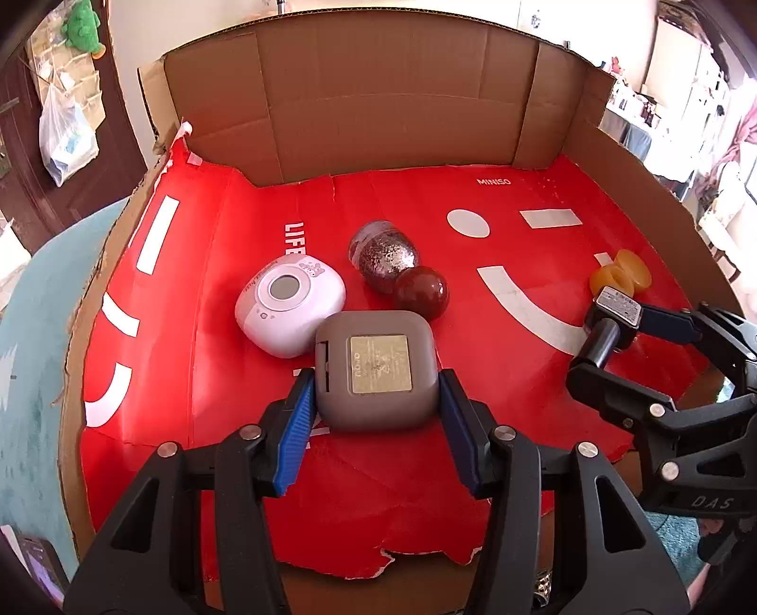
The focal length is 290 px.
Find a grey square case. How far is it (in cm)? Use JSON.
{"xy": [375, 369], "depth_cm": 10.8}
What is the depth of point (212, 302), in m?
0.13
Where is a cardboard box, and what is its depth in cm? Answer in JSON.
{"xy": [393, 104], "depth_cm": 18.2}
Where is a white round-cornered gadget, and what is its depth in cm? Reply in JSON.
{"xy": [291, 305], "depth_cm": 12.3}
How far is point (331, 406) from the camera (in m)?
0.10
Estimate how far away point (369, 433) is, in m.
0.11
